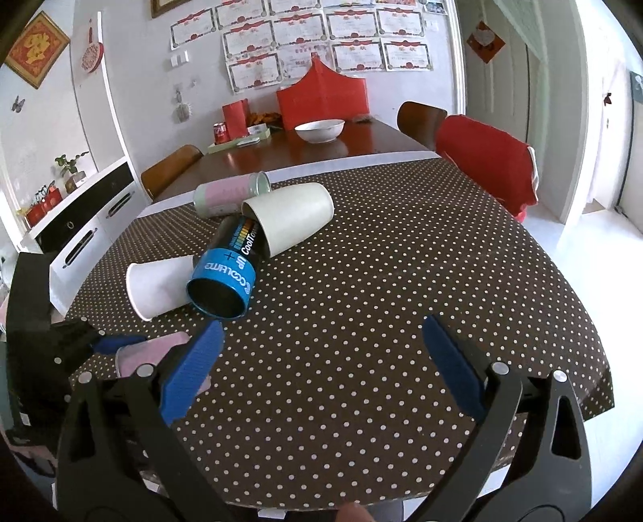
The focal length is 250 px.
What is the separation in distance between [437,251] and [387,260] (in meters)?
0.064

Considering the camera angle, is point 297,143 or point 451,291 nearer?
point 451,291

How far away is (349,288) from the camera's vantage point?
25.8 cm

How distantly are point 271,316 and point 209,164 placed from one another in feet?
2.582

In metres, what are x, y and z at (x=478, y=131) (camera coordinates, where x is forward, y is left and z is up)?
(0.532, -0.429, 0.321)

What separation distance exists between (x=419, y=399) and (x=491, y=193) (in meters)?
0.526

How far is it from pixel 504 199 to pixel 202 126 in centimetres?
145.3

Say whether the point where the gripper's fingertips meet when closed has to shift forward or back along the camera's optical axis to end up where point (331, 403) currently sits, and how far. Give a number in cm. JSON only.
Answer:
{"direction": "forward", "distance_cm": 3.5}

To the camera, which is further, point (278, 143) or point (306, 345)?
point (278, 143)

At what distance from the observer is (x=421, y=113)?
0.864 meters

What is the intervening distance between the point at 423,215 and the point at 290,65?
1180mm

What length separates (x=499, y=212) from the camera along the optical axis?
31.9 centimetres

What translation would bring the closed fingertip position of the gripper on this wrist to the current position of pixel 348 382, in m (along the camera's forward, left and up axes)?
(0.048, -0.019, -0.072)

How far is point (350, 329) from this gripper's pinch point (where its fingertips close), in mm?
101

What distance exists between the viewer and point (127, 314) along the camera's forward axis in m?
0.267

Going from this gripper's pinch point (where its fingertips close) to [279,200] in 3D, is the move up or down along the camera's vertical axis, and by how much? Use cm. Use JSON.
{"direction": "up", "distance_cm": 9.3}

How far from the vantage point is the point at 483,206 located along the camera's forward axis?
0.338 metres

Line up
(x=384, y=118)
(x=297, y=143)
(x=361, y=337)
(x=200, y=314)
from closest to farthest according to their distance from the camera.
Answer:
(x=361, y=337)
(x=200, y=314)
(x=297, y=143)
(x=384, y=118)

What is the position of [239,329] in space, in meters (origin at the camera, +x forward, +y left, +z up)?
(0.235, 0.086, -0.084)

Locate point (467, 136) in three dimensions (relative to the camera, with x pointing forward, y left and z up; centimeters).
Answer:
(57.3, -41.8, 32.2)

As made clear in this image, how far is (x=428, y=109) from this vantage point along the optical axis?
826 mm

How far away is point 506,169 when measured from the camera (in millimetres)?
422

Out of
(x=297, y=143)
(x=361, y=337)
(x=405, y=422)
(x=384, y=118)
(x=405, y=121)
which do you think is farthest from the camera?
(x=384, y=118)

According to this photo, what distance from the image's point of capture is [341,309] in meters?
0.238

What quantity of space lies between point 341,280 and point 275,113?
3.721ft

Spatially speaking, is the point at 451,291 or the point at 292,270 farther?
the point at 292,270

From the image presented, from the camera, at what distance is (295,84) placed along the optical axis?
3.073 feet
